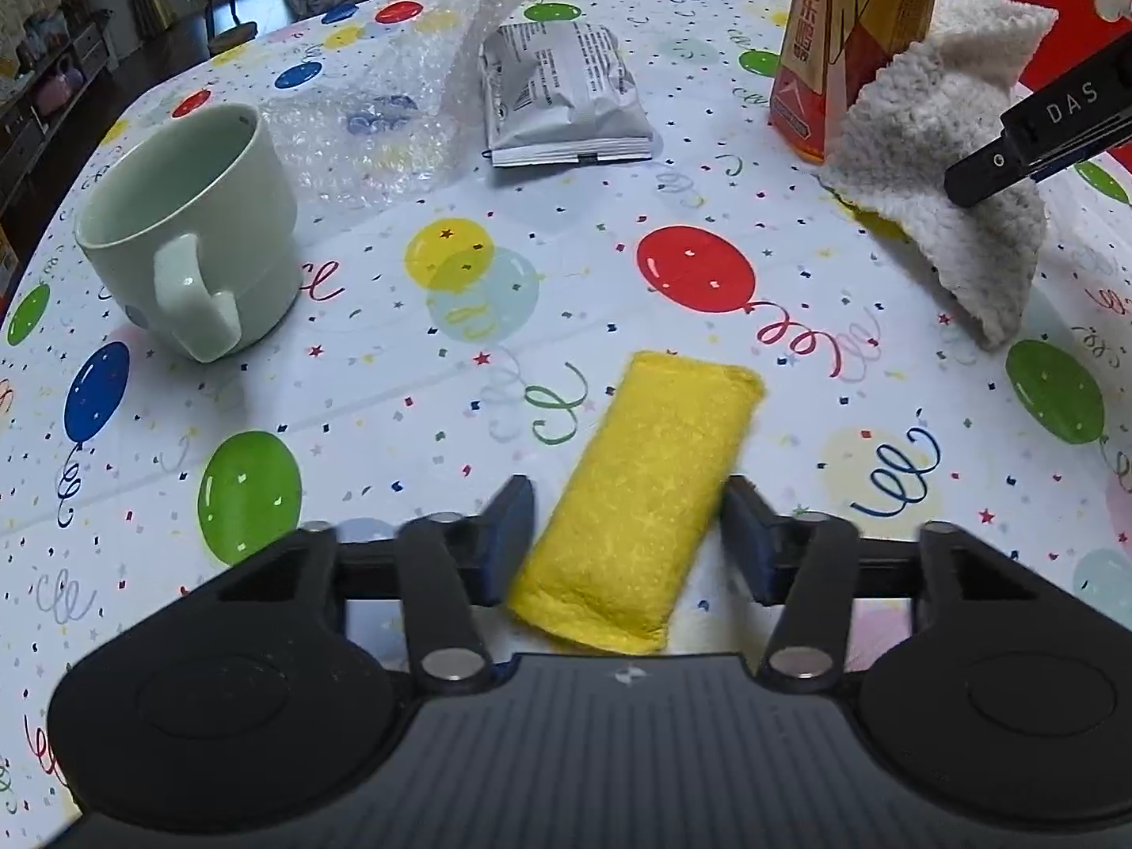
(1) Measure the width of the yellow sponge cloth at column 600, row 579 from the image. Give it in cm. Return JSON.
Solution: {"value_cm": 3.8}
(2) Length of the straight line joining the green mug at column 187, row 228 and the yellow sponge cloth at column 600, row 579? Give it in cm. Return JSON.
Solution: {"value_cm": 15.8}
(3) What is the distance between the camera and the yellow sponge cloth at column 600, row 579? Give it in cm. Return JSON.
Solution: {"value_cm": 13.3}
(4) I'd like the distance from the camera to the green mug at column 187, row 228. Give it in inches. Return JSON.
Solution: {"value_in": 5.6}
